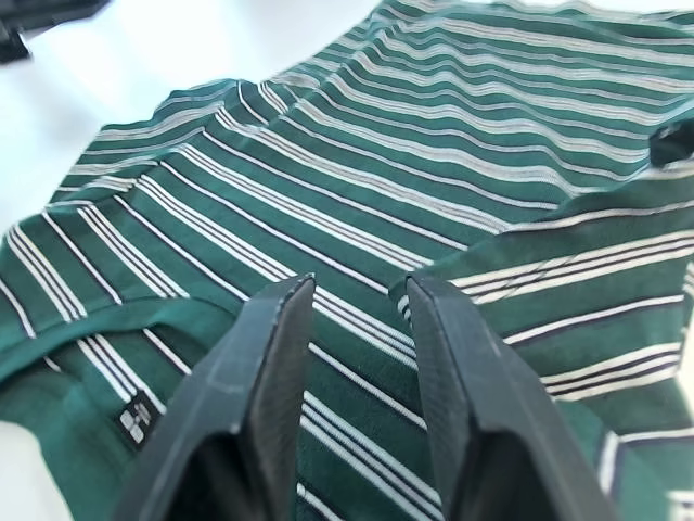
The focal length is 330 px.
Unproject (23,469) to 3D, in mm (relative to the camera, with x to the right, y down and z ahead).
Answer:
(-138, 82, 135)

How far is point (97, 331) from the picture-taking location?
0.164m

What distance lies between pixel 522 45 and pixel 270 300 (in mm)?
292

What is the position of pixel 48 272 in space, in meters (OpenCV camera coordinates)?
(-0.171, -0.001, 0.184)

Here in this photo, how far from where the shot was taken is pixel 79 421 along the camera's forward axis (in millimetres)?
140

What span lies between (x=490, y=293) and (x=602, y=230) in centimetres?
4.7

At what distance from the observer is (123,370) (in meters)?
0.151

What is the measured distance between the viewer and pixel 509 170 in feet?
0.579

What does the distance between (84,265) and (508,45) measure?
1.079 ft

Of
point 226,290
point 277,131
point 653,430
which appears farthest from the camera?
point 277,131

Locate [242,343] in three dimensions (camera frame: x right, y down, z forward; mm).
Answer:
(-22, 13, 64)

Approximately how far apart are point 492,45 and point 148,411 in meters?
0.331

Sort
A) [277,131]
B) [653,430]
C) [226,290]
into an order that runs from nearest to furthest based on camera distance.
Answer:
[653,430]
[226,290]
[277,131]

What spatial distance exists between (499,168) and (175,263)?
18.4cm

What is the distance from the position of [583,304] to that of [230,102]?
10.46 inches

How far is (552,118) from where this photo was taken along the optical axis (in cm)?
19.6

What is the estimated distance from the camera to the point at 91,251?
0.191m

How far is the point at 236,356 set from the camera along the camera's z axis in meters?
0.062

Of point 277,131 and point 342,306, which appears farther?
point 277,131

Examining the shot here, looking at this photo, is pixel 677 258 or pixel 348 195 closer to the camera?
pixel 677 258

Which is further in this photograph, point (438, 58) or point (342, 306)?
point (438, 58)

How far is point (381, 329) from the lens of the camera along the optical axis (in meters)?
0.140

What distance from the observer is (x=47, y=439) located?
13.7 cm
